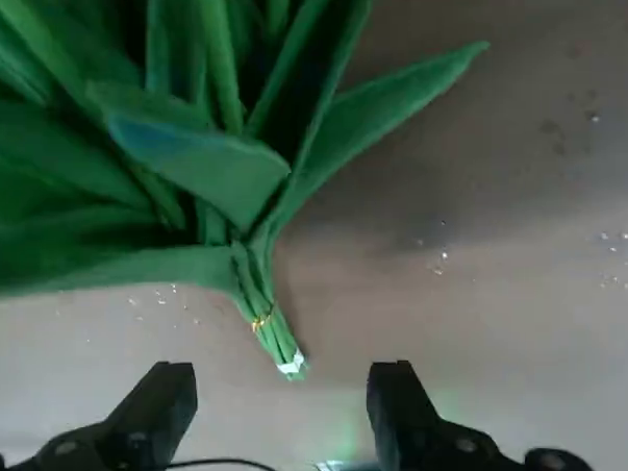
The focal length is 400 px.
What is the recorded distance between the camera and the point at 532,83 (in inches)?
5.21

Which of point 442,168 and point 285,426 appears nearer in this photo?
point 442,168

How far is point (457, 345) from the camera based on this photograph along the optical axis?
10.41 inches

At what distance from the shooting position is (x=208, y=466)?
561mm

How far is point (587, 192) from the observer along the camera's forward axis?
16.3cm

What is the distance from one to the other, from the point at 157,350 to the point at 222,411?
12.9cm

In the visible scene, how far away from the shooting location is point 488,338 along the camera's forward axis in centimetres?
25.5

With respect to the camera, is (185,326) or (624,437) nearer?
(185,326)

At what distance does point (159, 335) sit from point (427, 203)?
206 millimetres

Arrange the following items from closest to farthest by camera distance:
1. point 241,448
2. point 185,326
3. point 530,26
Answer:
point 530,26
point 185,326
point 241,448

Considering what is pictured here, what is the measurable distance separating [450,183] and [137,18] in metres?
0.125

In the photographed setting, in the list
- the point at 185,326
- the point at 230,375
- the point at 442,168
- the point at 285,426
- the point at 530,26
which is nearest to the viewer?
the point at 530,26

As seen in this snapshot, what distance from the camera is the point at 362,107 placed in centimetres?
12.9

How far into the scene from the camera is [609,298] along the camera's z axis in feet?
0.707

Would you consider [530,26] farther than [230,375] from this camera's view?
No

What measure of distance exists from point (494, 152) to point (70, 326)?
28.6 cm

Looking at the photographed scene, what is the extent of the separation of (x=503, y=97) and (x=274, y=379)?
0.267 meters

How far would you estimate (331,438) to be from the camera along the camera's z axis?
43.6 centimetres

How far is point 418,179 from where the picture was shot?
164 mm

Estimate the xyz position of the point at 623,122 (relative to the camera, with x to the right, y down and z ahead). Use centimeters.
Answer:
(10.7, -3.9, 14.0)

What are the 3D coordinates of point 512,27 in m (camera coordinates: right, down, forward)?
(0.059, -0.062, 0.120)

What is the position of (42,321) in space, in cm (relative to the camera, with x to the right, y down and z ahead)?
(-18.9, 6.0, 27.5)

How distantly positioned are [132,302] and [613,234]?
260mm
